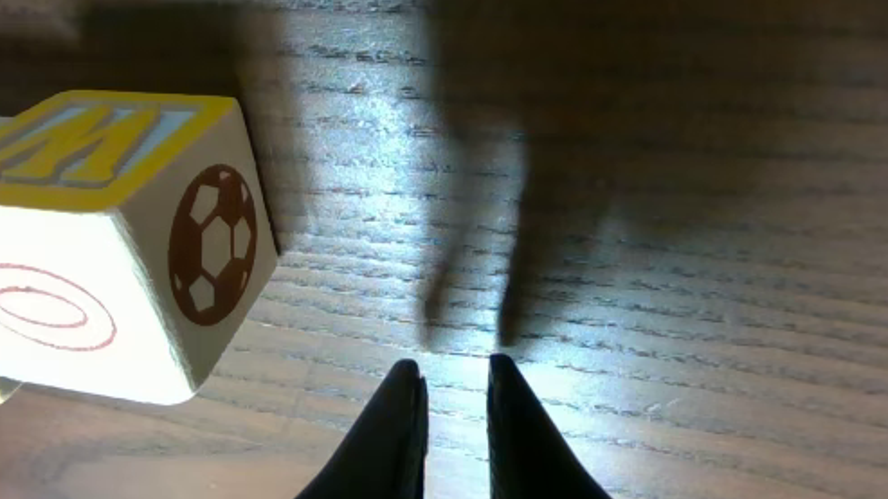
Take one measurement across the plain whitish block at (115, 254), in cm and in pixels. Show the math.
Real span ~ 4.5 cm
Endpoints: (36, 106), (191, 395)
Span in pixels = sqrt((191 - 36)**2 + (395 - 106)**2) = 328 px
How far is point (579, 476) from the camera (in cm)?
6.0
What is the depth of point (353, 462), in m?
0.062
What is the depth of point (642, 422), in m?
0.101
